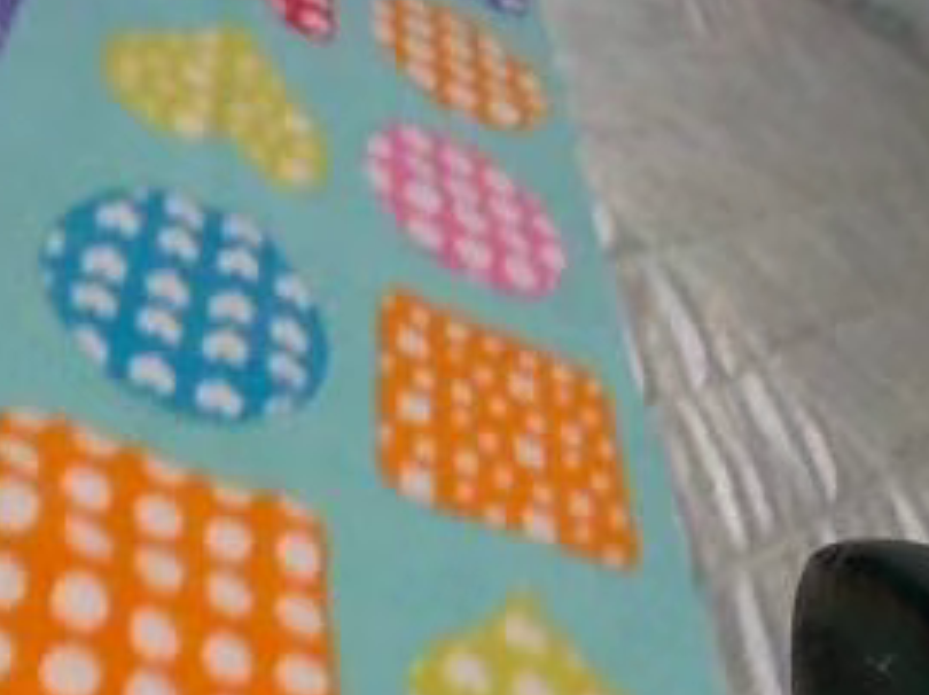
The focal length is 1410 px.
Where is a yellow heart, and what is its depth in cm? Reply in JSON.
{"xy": [197, 84], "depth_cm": 71.9}
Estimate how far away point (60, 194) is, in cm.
60.6
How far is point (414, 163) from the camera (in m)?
0.78
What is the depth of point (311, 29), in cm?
81.7
